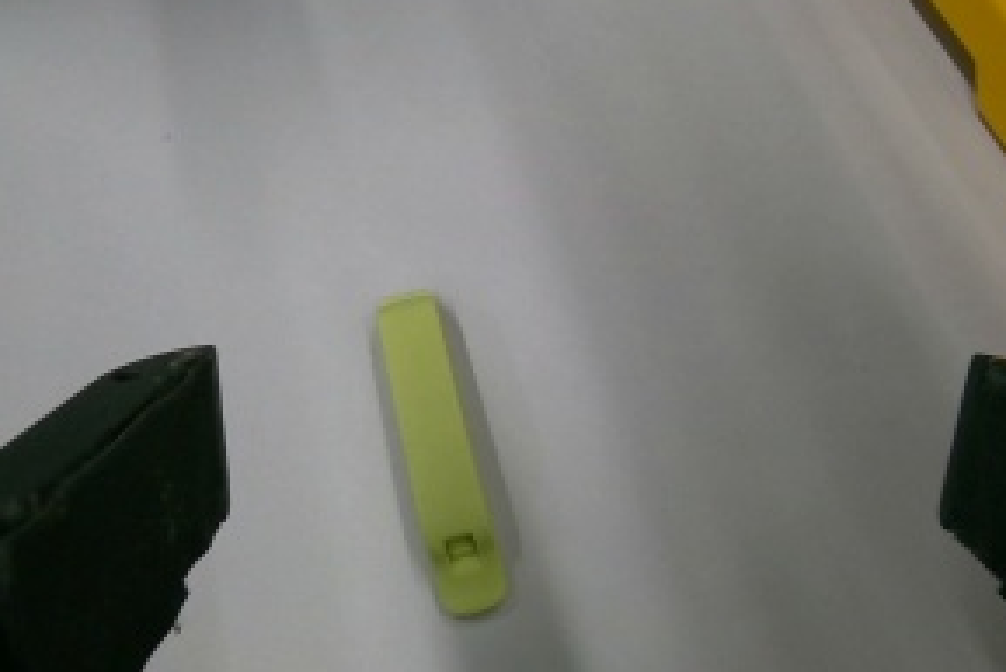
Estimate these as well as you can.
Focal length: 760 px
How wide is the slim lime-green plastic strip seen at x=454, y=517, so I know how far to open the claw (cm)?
1.2 cm.
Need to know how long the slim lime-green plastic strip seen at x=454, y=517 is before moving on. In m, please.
0.065 m.
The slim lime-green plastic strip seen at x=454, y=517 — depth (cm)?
14.3 cm.
